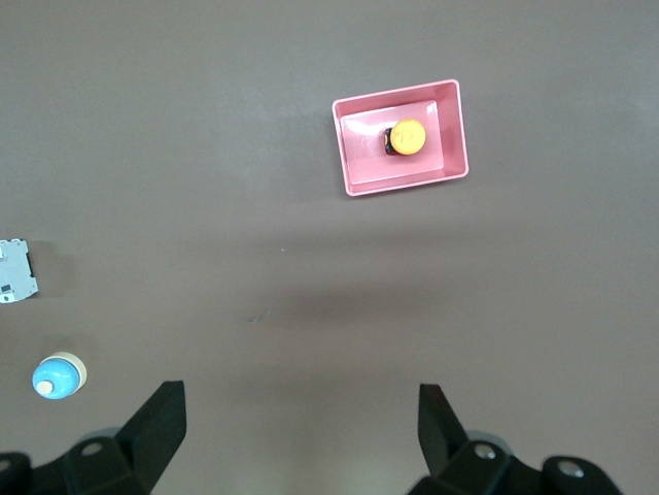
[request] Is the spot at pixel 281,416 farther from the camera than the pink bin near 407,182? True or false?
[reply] True.
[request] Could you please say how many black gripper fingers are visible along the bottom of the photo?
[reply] Two fingers
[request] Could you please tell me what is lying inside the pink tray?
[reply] A round yellow and black object
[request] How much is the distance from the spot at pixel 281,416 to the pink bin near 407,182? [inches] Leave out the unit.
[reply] 15.3
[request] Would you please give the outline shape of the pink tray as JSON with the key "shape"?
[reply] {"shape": "rectangle"}
